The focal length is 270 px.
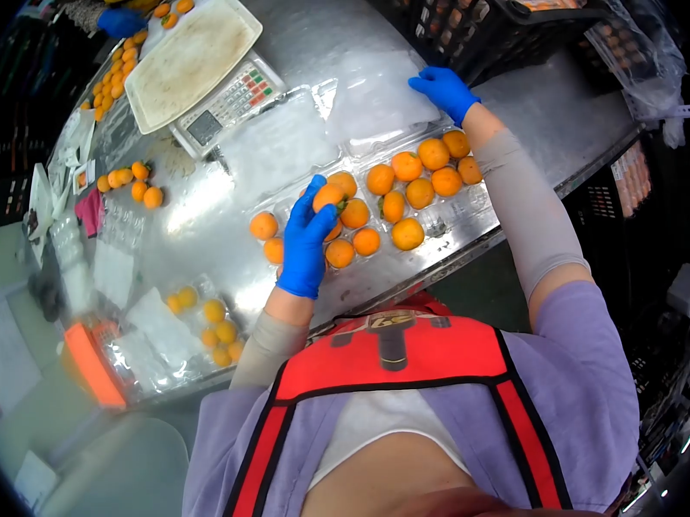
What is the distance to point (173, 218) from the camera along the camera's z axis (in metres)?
0.513

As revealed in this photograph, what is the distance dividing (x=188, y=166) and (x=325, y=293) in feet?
1.327

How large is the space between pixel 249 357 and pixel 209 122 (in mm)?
425

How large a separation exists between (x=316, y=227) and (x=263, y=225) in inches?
6.52

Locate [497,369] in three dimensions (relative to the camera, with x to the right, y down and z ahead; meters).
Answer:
(0.135, 0.099, 0.193)

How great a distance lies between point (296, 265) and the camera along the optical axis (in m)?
0.343

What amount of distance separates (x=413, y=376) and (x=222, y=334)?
0.454 metres

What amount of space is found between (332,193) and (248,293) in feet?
1.009

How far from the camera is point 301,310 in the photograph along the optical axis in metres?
0.358

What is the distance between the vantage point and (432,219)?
47.7 cm

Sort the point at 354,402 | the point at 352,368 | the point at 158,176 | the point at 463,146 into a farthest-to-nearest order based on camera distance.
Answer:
the point at 158,176
the point at 463,146
the point at 352,368
the point at 354,402

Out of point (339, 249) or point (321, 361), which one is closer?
point (321, 361)

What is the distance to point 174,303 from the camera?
519 mm

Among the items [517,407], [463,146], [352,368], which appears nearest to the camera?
[517,407]

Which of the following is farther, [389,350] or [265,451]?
[389,350]

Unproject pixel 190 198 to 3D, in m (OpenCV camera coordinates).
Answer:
(-0.336, -0.130, 0.497)

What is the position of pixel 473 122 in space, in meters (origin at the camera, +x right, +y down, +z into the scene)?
(0.174, -0.181, 0.293)

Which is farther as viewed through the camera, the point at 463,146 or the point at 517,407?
the point at 463,146

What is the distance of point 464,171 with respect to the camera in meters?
0.410

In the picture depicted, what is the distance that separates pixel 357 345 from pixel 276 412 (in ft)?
0.341

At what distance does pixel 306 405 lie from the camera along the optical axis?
0.204 m

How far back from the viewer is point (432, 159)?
409 mm

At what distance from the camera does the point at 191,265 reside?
53.8 centimetres
